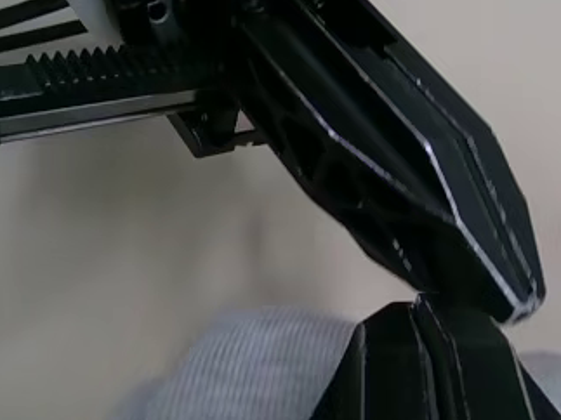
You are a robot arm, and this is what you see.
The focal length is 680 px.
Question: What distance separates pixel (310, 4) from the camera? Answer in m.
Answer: Roughly 0.131 meters from the viewpoint.

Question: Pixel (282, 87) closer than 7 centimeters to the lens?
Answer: No

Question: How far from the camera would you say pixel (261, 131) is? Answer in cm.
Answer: 13.6 centimeters, roughly.

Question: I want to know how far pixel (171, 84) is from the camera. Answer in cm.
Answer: The depth is 13.5 centimeters.

